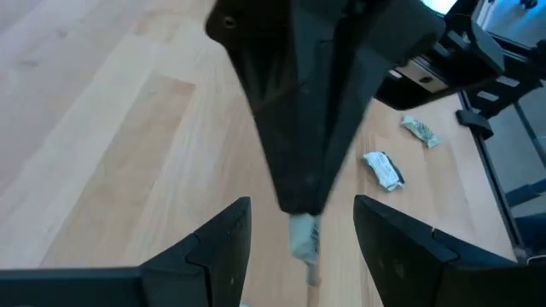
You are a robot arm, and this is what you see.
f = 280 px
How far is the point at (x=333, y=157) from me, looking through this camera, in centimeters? approximately 8.3 centimeters
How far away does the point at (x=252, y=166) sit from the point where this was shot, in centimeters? approximately 26.3 centimeters
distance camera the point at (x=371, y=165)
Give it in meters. approximately 0.297 meters
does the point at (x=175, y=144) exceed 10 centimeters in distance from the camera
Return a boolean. true
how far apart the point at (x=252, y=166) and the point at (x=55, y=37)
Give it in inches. approximately 9.6 inches
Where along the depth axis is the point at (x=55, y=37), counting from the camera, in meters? approximately 0.282 meters
